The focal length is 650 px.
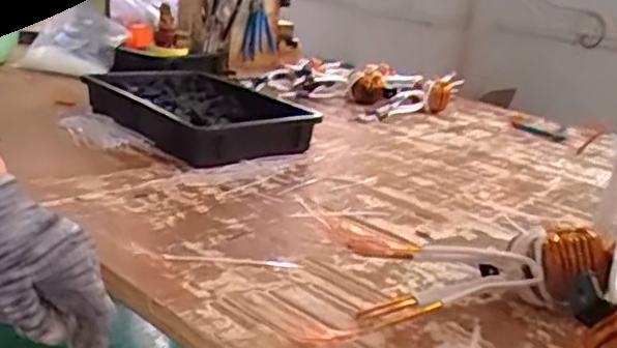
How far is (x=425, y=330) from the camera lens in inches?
22.69

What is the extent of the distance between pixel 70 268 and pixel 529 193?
31.01 inches

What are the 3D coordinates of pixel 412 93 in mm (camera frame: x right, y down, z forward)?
(239, -184, 1493)

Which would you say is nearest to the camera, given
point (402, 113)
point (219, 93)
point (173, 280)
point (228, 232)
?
point (173, 280)

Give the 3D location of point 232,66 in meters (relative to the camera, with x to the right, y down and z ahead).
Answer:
(-0.194, -0.274, 1.661)

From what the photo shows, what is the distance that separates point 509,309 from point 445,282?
0.241ft

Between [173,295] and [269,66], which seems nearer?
[173,295]

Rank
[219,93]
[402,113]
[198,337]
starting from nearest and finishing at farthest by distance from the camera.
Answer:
[198,337] < [219,93] < [402,113]

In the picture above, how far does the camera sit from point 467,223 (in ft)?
2.796

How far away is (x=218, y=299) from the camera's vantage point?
58.3 centimetres

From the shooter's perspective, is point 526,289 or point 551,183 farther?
point 551,183

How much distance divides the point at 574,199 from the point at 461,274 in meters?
0.413

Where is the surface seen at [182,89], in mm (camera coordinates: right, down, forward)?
(-237, -159, 1224)

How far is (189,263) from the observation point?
2.110 ft

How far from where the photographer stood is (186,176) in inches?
35.31

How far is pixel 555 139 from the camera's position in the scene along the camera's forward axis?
54.49 inches

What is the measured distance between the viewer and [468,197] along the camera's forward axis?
3.156ft

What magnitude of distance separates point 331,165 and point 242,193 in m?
0.220

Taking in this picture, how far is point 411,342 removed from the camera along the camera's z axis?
0.555 meters

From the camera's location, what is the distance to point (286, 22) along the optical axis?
176.1cm

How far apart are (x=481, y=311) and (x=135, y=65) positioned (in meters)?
1.056

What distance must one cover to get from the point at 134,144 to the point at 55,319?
2.000 feet

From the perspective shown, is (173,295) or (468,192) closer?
(173,295)
